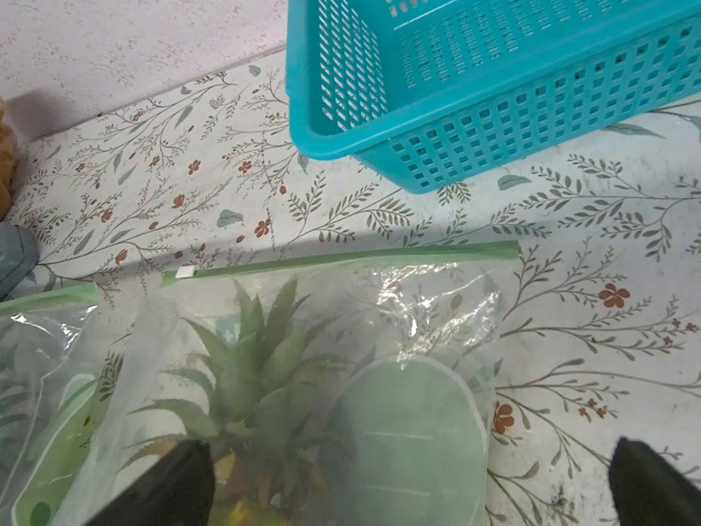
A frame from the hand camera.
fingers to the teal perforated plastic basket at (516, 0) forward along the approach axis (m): 0.368
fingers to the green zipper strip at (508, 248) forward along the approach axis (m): 0.162
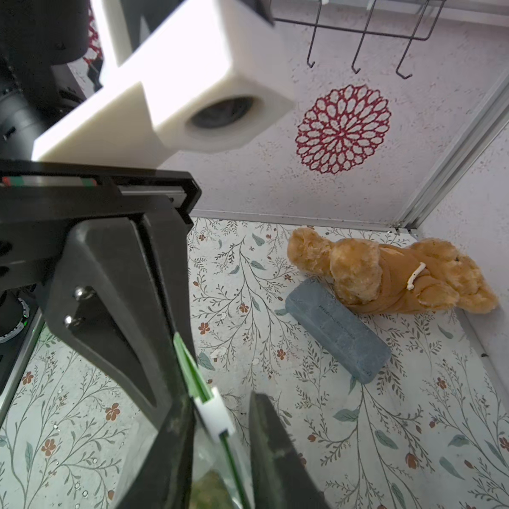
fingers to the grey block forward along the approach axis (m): 0.282
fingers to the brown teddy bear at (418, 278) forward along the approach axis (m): 0.303
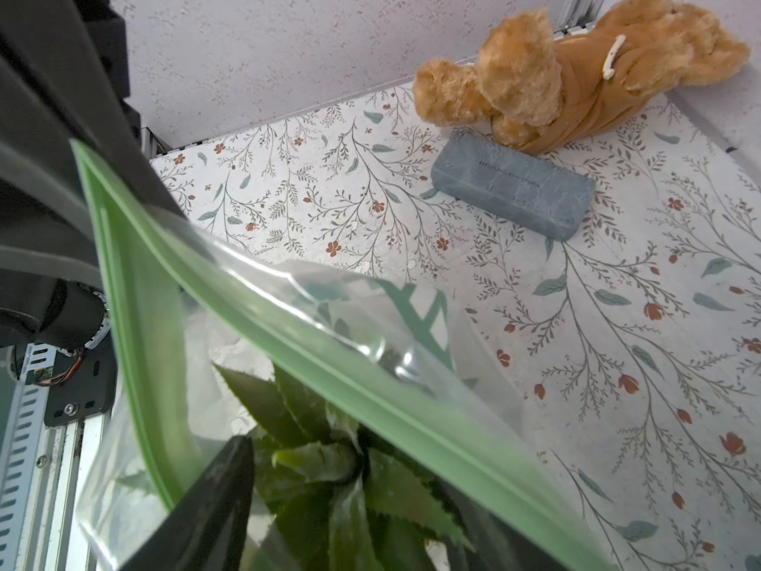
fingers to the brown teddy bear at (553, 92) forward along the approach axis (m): 0.281
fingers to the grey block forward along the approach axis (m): 0.304
